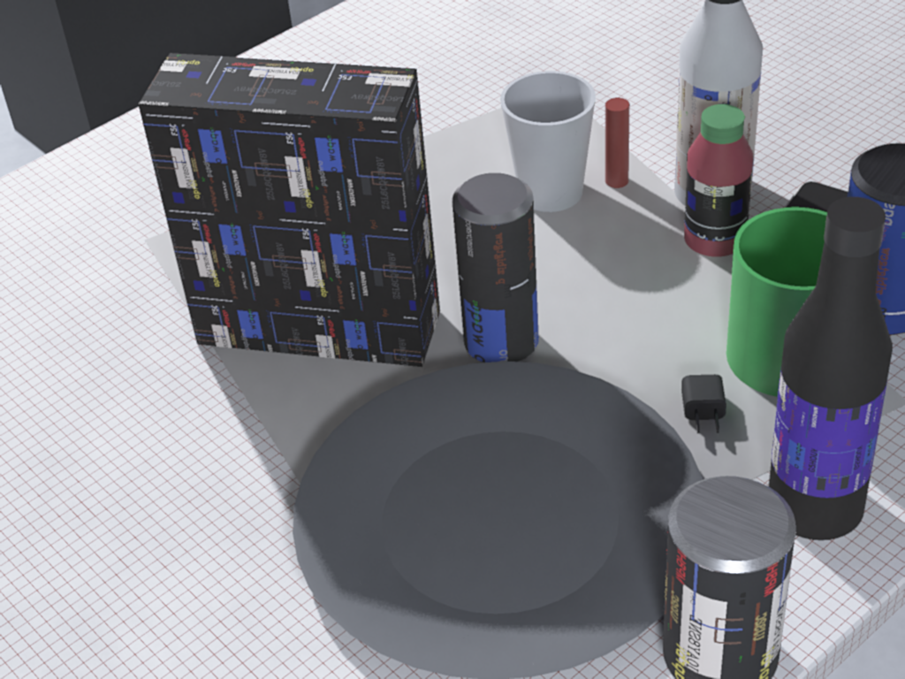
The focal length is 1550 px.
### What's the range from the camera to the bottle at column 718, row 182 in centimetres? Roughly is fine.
111 cm

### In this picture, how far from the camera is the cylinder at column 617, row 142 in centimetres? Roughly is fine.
119 cm

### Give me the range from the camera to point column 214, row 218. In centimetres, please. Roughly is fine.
103 cm

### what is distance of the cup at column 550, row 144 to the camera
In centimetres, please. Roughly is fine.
115 cm

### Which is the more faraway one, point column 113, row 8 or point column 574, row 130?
point column 113, row 8

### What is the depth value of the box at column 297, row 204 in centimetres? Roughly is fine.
101 cm

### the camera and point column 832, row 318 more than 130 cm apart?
no

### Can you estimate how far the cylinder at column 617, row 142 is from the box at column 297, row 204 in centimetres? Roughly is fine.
30 cm

